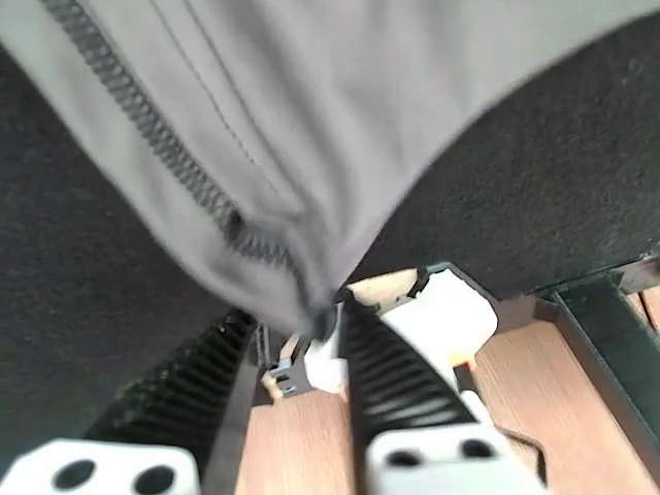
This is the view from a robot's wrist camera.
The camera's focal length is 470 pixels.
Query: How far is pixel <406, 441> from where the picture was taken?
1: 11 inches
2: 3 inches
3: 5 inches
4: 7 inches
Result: 2
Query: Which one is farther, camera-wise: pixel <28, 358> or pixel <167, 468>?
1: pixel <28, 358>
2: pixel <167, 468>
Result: 1
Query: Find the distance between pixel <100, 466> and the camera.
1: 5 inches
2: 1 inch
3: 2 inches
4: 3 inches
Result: 4
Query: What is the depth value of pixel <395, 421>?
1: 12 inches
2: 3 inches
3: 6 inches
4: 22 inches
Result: 2
